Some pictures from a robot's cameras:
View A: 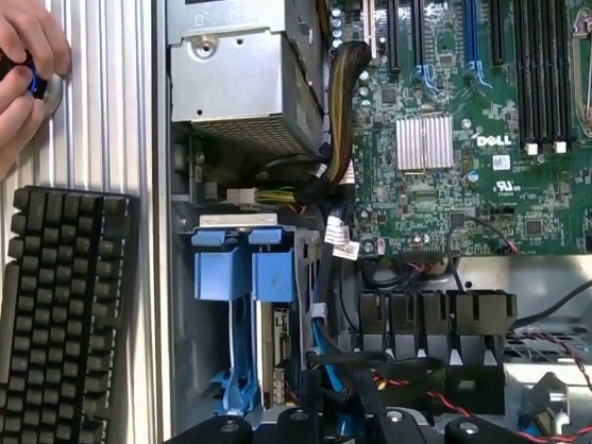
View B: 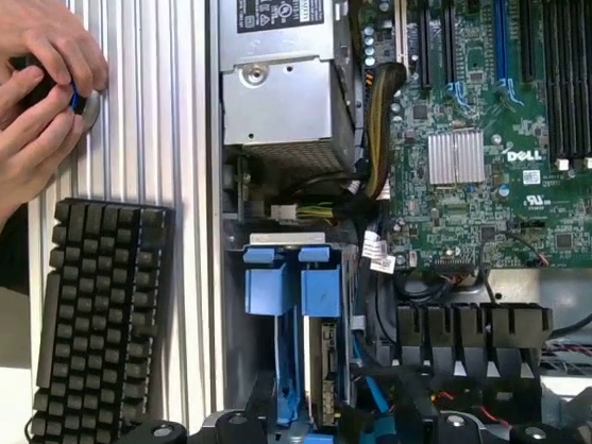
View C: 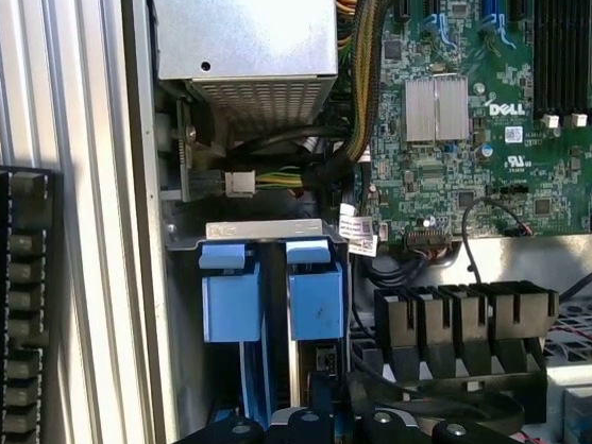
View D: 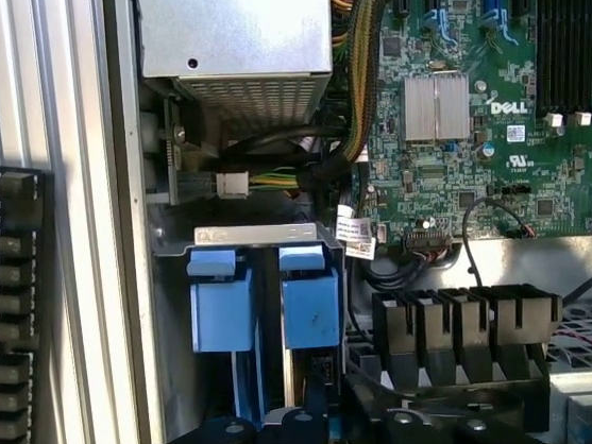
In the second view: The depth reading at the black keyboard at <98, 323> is 399 mm.
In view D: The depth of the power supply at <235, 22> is 134 mm.
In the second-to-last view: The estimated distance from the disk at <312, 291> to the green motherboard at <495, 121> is 210 mm.
